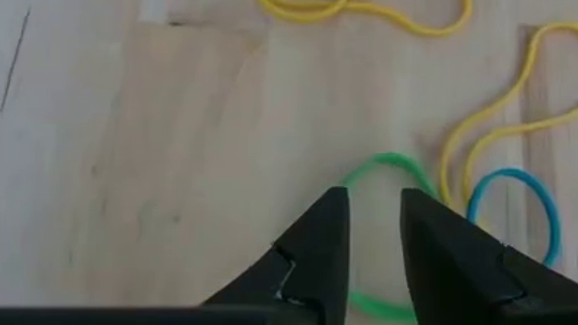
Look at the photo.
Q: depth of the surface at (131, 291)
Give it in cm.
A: 14.1 cm
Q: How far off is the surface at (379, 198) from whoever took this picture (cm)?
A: 14.5 cm
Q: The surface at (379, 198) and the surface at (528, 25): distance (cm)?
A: 8.4 cm
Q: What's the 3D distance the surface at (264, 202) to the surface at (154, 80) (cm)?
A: 5.3 cm
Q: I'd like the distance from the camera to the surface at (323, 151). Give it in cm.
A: 14.8 cm
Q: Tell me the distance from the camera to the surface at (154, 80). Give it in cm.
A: 15.3 cm
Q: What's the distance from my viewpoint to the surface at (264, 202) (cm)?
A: 14.5 cm
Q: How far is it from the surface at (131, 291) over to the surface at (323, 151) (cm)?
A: 6.9 cm
